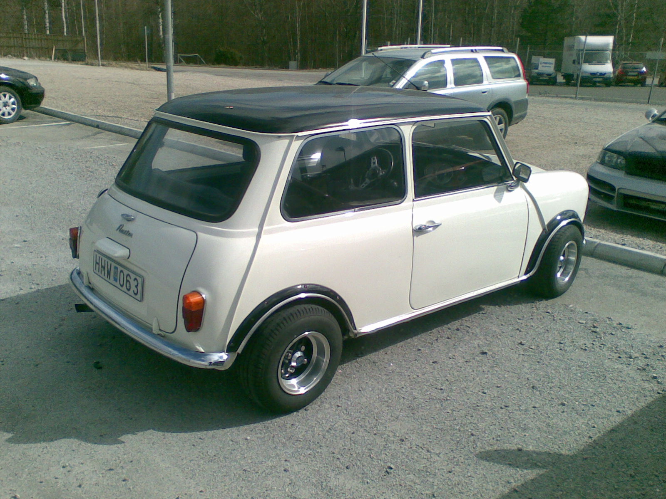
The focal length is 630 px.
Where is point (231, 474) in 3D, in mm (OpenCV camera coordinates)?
(-486, 1080, 3006)

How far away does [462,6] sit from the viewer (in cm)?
6419

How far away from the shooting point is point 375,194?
376 centimetres

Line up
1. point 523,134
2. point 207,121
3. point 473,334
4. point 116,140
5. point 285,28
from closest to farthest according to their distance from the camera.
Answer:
1. point 207,121
2. point 473,334
3. point 116,140
4. point 523,134
5. point 285,28

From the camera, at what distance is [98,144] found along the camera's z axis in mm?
11062

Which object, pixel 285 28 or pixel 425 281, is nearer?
pixel 425 281

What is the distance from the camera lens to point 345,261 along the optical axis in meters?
3.55

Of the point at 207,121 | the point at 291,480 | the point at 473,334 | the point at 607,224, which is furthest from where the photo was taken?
the point at 607,224

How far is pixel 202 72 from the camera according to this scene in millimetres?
38562

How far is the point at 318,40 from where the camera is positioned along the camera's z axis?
62219 mm

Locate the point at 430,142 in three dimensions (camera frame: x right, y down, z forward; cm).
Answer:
(63, -69, 405)

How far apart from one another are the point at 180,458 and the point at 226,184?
56.0 inches

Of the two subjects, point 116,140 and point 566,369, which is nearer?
point 566,369

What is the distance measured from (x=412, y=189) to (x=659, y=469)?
2.01 metres

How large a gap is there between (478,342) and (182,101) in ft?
8.47

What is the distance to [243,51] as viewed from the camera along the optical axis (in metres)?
65.7

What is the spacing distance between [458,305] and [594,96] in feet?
85.9

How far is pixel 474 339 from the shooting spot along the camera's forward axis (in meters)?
4.49

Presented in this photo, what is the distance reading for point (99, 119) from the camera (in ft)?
44.3

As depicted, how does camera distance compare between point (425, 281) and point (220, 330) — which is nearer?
point (220, 330)

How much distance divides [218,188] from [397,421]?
5.32ft

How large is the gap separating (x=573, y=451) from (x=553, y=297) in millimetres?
2095

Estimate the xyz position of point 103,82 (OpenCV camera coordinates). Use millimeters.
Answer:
(-8473, -6142, 23109)
